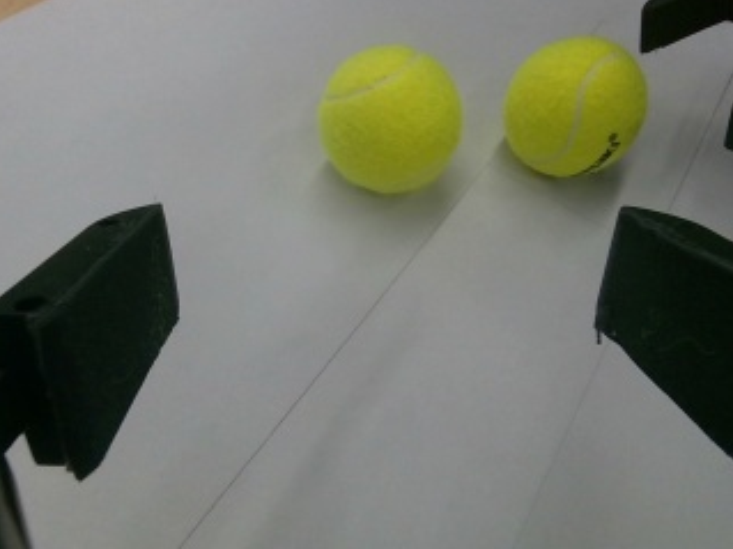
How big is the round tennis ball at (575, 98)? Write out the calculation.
Real size ≈ 6.2 cm
Opposite edges: (575, 37), (575, 173)
Size in the image = 173 - 37 = 136 px
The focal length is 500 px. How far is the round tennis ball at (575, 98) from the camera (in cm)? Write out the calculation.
Distance = focal length × real size / size in the image = 500 × 6.2 / 136 = 22.8 cm
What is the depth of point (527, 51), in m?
0.334
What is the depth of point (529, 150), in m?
0.245
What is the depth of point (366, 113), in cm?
20.6
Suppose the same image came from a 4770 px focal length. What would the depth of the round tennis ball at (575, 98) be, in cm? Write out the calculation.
Distance = focal length × real size / size in the image = 4770 × 6.2 / 136 = 217.5 cm
